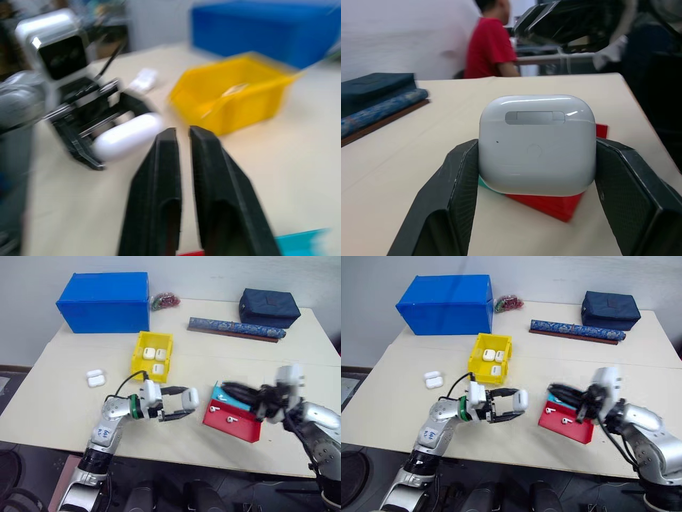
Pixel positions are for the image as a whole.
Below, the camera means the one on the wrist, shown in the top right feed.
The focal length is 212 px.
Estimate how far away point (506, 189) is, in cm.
9.1
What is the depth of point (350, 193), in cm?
27.4
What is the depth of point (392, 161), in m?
0.337
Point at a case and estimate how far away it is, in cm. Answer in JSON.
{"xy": [536, 144], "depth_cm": 8.9}
